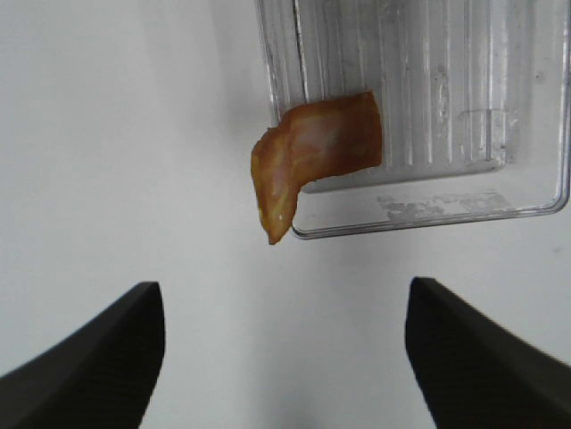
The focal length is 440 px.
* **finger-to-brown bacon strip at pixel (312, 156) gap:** 5.4 inches
